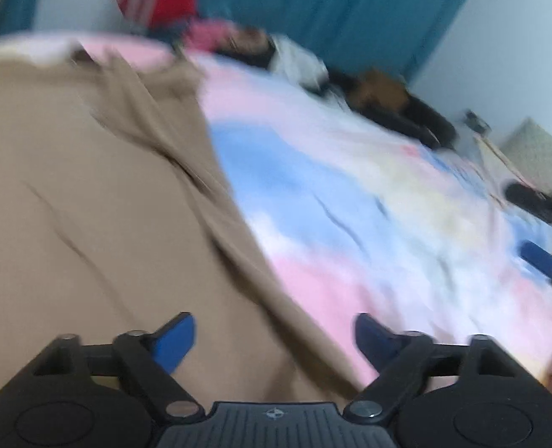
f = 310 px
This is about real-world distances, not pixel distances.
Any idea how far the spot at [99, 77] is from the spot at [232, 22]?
I'd say 139.4 cm.
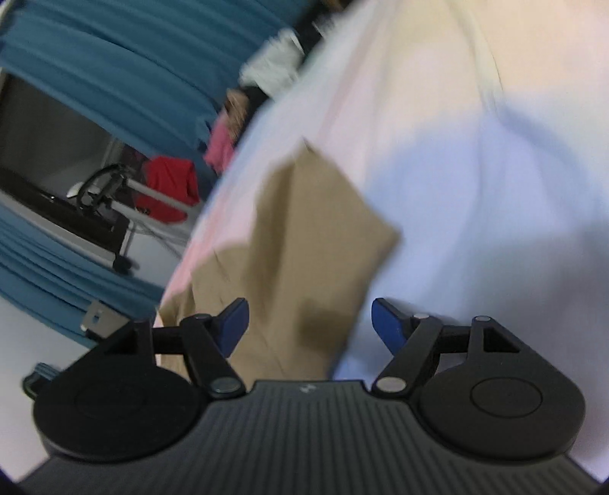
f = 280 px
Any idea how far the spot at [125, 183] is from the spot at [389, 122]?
I'd say 118.9 cm.
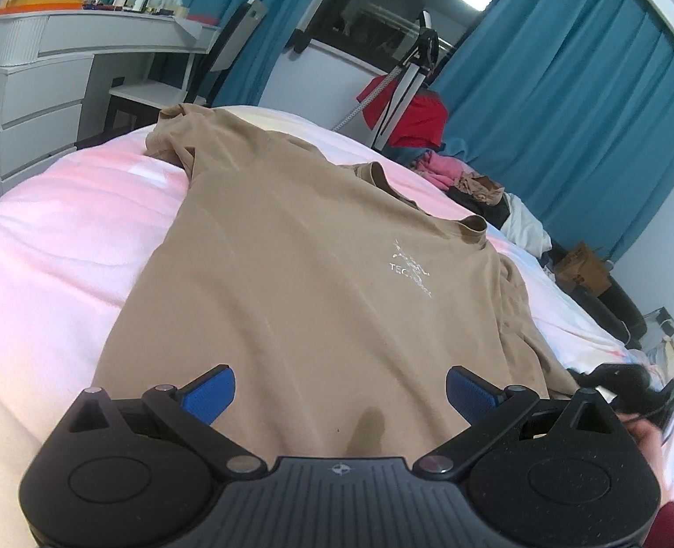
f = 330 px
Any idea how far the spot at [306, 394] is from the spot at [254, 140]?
I'd say 29.4 cm.
